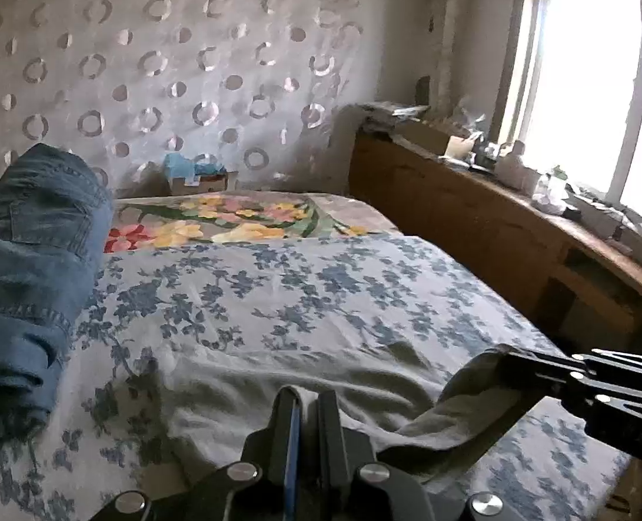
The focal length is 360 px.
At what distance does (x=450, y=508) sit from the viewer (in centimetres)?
6.1

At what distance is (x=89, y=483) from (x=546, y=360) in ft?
0.913

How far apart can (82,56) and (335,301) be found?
6.206 feet

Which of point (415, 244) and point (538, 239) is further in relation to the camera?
point (538, 239)

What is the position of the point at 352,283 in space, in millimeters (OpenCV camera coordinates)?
(37, 27, 431)

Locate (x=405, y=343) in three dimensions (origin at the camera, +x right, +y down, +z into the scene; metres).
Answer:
(0.081, 0.078, 0.338)

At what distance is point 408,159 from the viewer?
1900 millimetres

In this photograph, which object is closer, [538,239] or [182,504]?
[182,504]

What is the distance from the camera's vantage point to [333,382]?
10.20 inches

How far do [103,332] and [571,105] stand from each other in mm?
2126

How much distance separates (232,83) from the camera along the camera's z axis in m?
1.800

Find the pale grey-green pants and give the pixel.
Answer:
(296,384)

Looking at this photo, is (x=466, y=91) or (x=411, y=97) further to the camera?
(x=411, y=97)

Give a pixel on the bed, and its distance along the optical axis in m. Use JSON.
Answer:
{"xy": [319, 296], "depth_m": 0.391}

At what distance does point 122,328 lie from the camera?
11.61 inches

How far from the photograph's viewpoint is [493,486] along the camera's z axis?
207mm

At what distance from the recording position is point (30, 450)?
165mm

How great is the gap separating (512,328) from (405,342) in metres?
0.180

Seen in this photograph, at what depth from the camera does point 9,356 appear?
15.3cm
